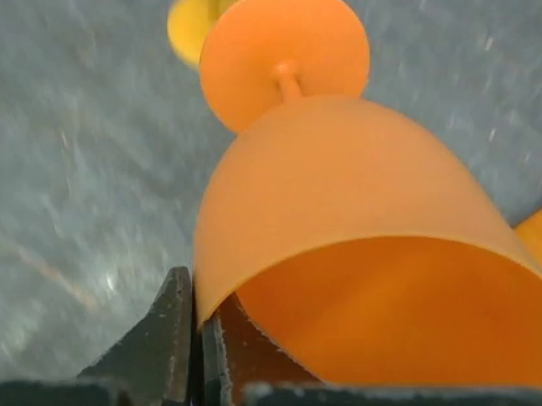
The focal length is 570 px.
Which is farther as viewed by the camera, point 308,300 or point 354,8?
point 354,8

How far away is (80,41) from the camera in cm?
44.9

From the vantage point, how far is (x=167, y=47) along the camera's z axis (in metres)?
0.457

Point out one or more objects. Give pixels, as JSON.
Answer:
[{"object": "orange wine glass", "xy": [361, 213]}]

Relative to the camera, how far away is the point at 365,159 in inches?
4.81

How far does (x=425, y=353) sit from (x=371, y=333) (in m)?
0.015

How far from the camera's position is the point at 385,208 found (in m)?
0.107

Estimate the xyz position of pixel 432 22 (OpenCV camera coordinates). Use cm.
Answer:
(13.3, -15.0, 49.1)

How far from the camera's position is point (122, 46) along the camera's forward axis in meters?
0.452

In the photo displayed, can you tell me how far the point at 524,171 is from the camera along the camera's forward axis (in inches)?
18.44

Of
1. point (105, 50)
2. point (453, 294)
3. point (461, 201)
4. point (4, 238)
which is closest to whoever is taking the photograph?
point (461, 201)

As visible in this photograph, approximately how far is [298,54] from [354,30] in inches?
0.99

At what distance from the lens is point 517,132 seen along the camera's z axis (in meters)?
0.476

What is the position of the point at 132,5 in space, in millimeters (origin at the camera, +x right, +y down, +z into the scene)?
(-115, -164, 461)

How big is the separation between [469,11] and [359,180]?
1.441 ft

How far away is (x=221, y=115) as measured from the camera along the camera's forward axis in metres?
0.251

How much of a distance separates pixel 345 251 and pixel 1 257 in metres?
0.324
